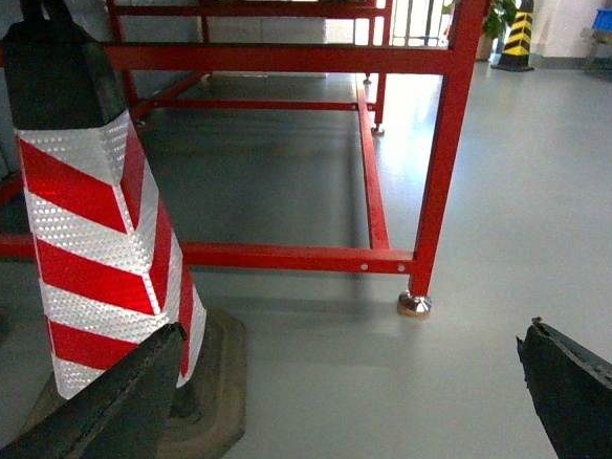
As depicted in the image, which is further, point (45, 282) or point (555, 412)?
point (45, 282)

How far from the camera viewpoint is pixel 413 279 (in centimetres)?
93.2

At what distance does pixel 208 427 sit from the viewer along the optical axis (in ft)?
2.258

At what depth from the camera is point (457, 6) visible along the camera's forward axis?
2.124ft

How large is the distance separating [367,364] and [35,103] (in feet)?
2.289

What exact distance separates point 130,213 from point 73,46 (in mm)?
202

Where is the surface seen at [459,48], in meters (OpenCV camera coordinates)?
(0.244, -0.287, 0.667)

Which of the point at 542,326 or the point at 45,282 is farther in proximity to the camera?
the point at 45,282

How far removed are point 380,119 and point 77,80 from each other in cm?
181.5

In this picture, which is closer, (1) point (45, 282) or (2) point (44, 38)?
(2) point (44, 38)

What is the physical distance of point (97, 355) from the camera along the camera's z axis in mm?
620

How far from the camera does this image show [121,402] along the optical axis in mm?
77

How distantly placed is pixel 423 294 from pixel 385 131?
142.1 centimetres

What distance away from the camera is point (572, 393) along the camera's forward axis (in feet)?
0.259

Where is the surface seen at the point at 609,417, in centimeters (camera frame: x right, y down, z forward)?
(5.2, 3.2, 7.0)

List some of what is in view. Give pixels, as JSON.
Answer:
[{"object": "potted plant", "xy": [504, 0]}]

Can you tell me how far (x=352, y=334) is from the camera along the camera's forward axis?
35.84 inches

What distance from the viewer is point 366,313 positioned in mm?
968
